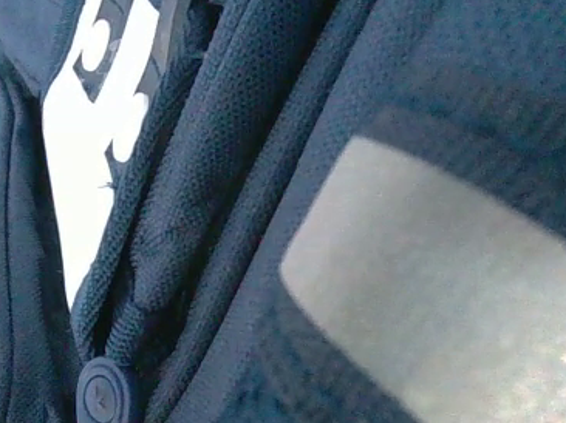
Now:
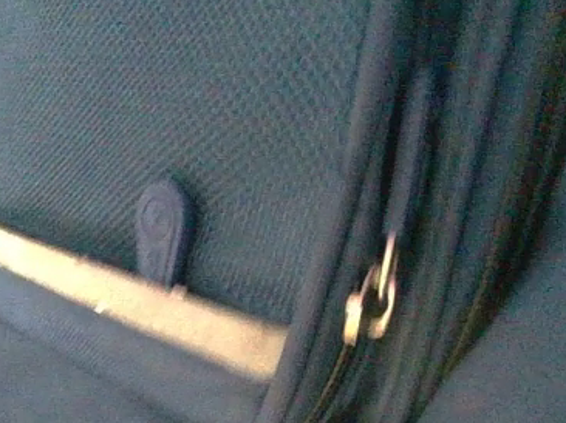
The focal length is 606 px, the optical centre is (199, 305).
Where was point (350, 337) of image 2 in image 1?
moved
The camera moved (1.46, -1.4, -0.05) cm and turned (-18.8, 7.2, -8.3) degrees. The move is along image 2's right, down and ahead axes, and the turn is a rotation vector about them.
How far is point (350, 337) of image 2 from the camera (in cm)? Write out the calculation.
In image 1: it moved, so can't triangulate
Estimated depth: about 8.9 cm
